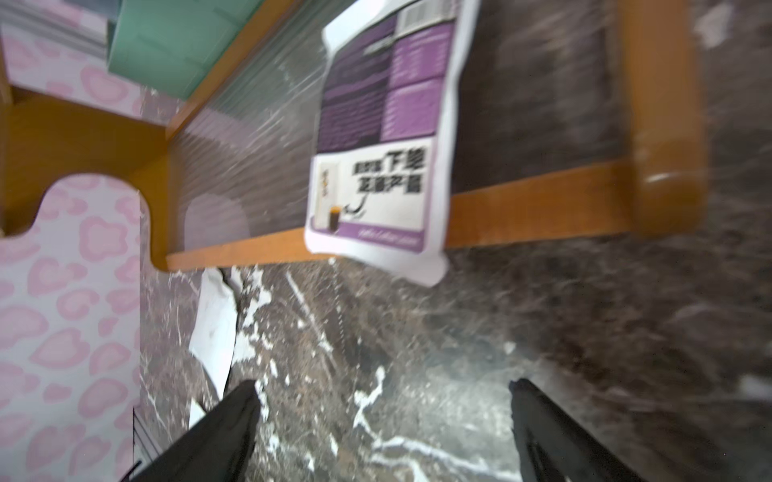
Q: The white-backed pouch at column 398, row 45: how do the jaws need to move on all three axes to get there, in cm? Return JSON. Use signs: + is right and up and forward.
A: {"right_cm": 0.5, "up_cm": 10.6, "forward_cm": 7.5}
